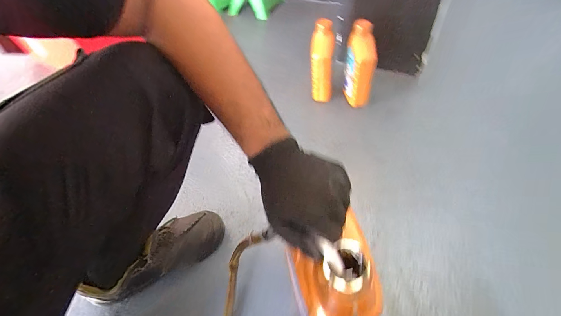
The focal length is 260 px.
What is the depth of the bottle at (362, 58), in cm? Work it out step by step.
Endpoints: (366, 19), (356, 107)
Actual size ≈ 26.8 cm
Apparent size = √((366 - 356)² + (107 - 19)²) = 89 px
Distance from the camera = focal length × actual size / apparent size = 260 × 26.8 / 89 = 78.3 cm
